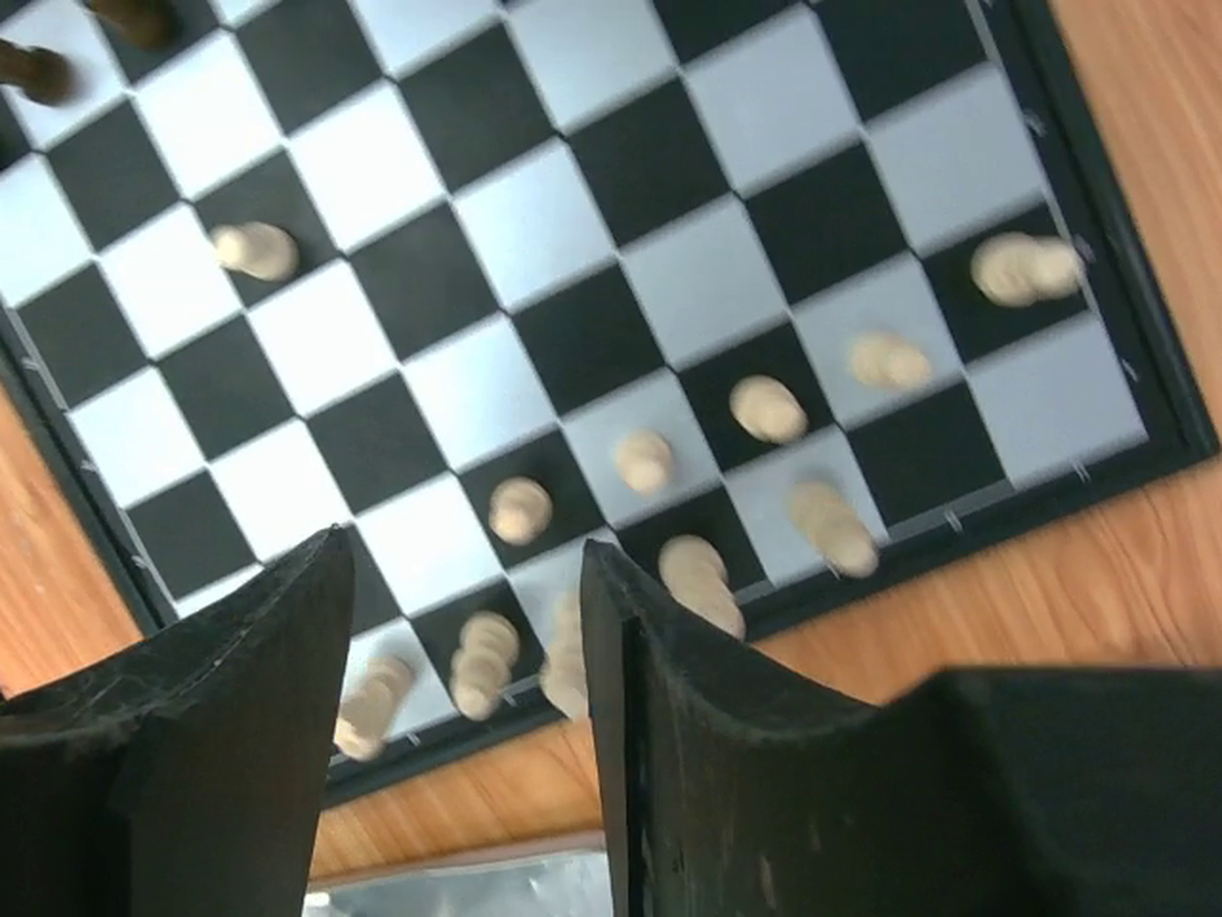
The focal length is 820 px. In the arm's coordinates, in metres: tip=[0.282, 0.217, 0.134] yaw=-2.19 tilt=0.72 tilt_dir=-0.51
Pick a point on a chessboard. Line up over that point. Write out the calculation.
Chessboard: at (669, 276)
Going straight down, the gripper lands at: (513, 460)
Error right in the picture ≈ 0.045 m
Error up in the picture ≈ 0.053 m
Picture right, in the arm's axes = (cos(yaw), sin(yaw)) = (cos(-2.19), sin(-2.19)) = (-0.580, -0.814)
Picture up, in the arm's axes = (-sin(yaw), cos(yaw)) = (0.814, -0.580)
Move = error right × picture right + error up × picture up = 0.045 × (-0.580, -0.814) + 0.053 × (0.814, -0.580) = (0.017, -0.067) m
New position = tip + move = (0.282, 0.217) + (0.017, -0.067) = (0.299, 0.150) m
Length of the move = √(0.017² + (-0.067)²) = 0.069 m
Lined up to begin with (within 0.02 m)? 0.069 ≥ 0.02, so no
